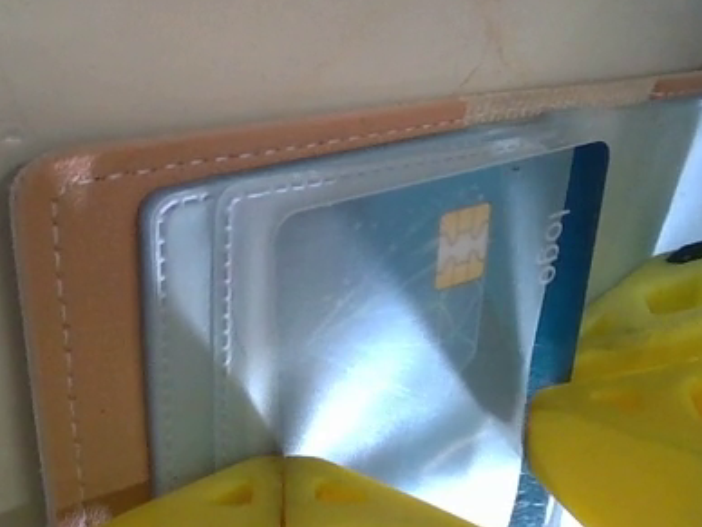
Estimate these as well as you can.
1. How far does the point at (236, 515) lie from the point of view of this shot? Report lengths in cm. Answer in JSON.
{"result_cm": 7.4}
2. How far does the point at (152, 330) lie from the point of view of this shot? Report lengths in cm. Answer in JSON.
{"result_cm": 7.6}
3. How far does the point at (523, 28) lie from the point of view of this shot? Report lengths in cm. Answer in JSON.
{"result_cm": 9.9}
4. How far does the point at (420, 80) lie from the point of view of this shot? Report lengths in cm. Answer in JSON.
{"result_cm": 9.1}
